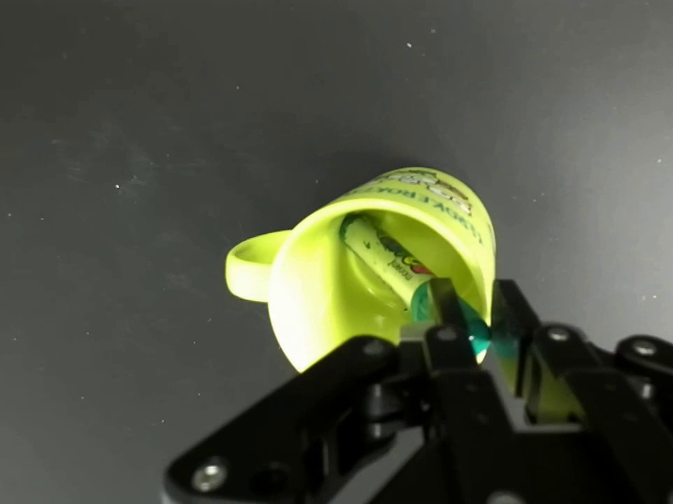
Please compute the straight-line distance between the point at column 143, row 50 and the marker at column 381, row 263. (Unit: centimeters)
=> about 19.1 centimetres
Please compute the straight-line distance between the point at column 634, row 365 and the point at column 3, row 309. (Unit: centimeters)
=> about 41.4 centimetres
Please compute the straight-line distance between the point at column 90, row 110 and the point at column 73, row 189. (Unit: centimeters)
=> about 5.3 centimetres
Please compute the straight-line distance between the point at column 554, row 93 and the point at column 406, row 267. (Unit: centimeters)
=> about 11.7 centimetres
